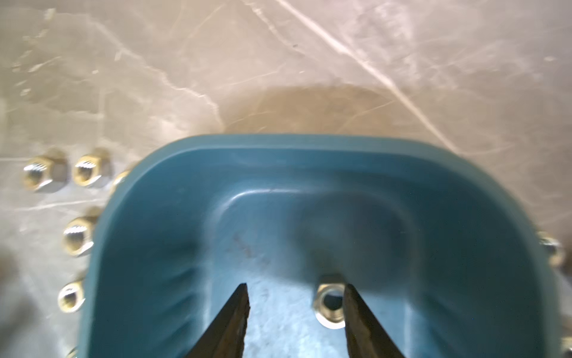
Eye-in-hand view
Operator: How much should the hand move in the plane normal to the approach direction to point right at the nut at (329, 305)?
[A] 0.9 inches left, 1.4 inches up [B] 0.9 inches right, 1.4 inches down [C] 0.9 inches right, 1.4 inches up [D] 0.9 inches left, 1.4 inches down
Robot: B
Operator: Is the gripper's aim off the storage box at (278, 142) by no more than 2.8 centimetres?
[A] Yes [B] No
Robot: B
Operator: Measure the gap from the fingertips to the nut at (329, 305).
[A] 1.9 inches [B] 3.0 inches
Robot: A
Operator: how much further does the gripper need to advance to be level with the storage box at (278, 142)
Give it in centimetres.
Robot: 1.1 centimetres
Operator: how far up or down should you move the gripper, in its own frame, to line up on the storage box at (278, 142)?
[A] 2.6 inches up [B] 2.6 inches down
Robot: A
